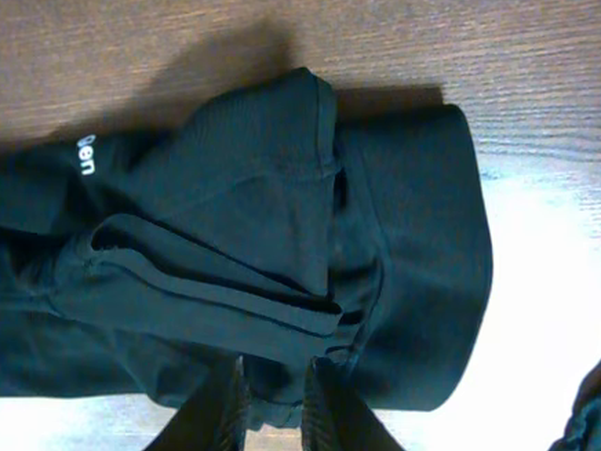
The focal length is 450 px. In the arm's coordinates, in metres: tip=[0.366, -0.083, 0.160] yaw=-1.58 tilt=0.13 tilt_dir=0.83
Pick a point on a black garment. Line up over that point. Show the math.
Black garment: at (69, 269)
Spot straight below the gripper: (304, 193)
Error right in the picture ~ -0.126 m
Error up in the picture ~ -0.043 m
Picture right, in the arm's axes = (cos(yaw), sin(yaw)) = (cos(-1.58), sin(-1.58)) = (-0.009, -1.000)
Picture up, in the arm's axes = (-sin(yaw), cos(yaw)) = (1.000, -0.009)
Move = error right * picture right + error up * picture up = -0.126 * (-0.009, -1.000) + (-0.043) * (1.000, -0.009) = (-0.042, 0.126) m
Target = tip + move = (0.366, -0.083) + (-0.042, 0.126) = (0.324, 0.043) m
Length of the move = sqrt((-0.042)**2 + 0.126**2) = 0.133 m
Lined up before the move (within 0.02 m)? 0.133 >= 0.02, so no
